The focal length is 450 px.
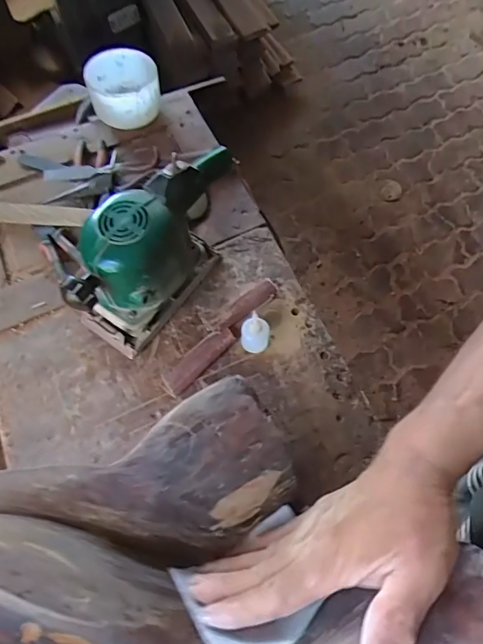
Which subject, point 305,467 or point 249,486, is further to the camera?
point 305,467

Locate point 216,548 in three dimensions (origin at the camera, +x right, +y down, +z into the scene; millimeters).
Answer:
(-19, 175, 350)

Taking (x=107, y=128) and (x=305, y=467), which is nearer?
(x=305, y=467)

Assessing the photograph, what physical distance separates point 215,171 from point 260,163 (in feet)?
3.308

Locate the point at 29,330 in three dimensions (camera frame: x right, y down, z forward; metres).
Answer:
(-0.321, 0.013, 0.690)

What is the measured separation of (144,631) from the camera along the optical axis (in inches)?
10.95

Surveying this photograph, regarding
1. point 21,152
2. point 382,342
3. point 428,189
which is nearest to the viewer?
point 21,152

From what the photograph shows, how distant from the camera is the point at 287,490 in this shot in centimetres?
37.6

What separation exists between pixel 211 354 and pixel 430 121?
1.583m

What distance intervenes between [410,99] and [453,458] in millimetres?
1887

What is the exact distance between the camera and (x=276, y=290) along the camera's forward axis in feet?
2.253

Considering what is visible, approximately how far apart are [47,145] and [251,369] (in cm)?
58.1

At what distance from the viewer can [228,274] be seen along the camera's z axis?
0.709 m

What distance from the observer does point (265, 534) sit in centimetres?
34.9

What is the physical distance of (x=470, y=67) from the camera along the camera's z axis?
1.893m

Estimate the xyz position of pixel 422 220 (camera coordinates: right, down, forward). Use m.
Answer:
(0.617, -0.346, 1.551)

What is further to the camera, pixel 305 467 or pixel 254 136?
pixel 254 136

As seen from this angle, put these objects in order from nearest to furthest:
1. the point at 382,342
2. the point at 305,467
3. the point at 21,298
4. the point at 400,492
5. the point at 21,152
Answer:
the point at 400,492
the point at 305,467
the point at 21,298
the point at 21,152
the point at 382,342

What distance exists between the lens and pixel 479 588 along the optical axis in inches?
10.40

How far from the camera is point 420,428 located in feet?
1.008

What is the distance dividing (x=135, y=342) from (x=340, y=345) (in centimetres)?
94.5

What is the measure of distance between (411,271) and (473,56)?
3.713 feet

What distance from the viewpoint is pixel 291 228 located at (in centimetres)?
157.6
